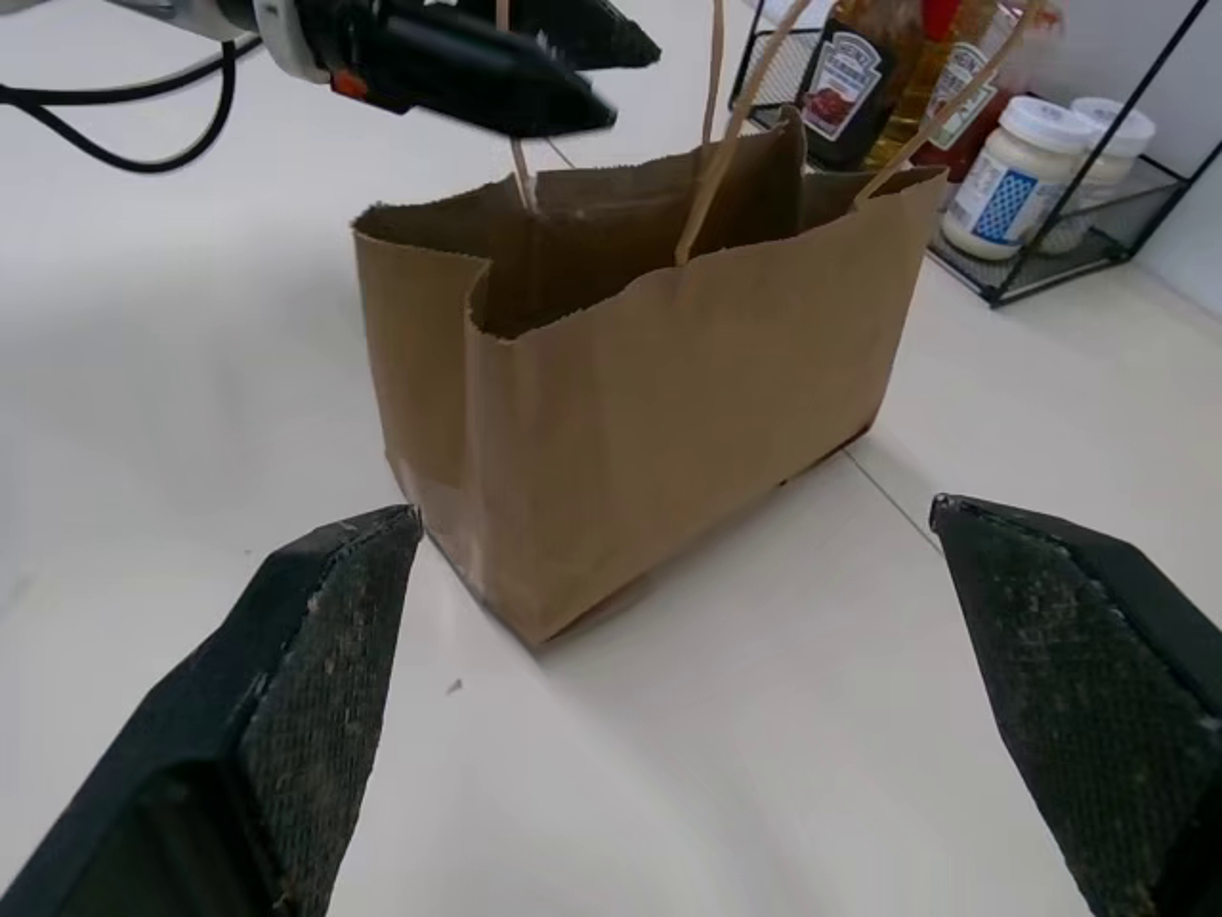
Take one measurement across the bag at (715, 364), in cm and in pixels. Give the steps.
True size ≈ 23.2 cm
Endpoints: (386, 442), (903, 320)
Size in pixels = √((903 − 386)² + (442 − 320)²) = 531 px
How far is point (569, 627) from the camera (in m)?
0.288
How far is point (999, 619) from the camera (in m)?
0.085
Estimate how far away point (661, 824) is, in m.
0.246
